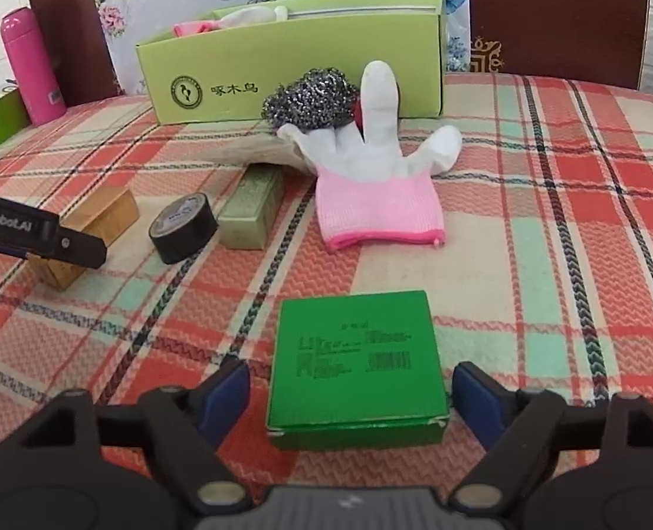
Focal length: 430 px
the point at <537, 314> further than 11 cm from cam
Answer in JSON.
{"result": true}
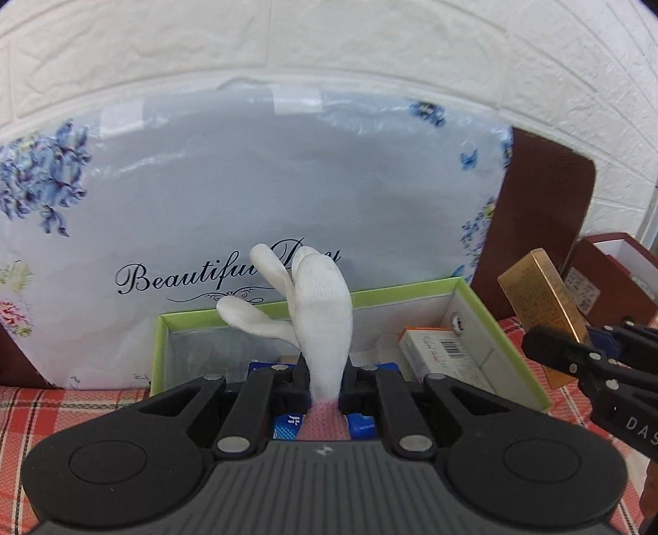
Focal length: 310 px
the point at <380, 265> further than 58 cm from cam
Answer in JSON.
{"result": false}
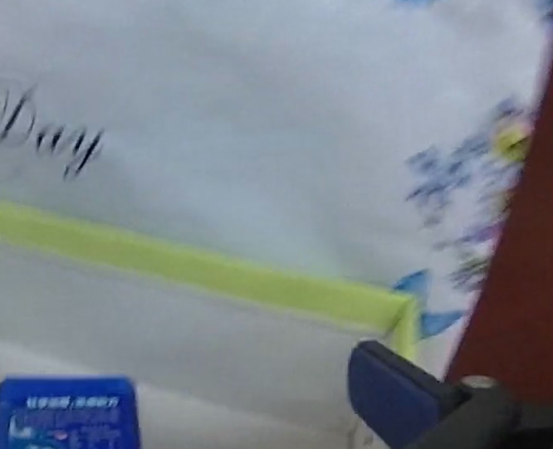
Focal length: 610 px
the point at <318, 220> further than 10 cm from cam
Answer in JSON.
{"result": true}
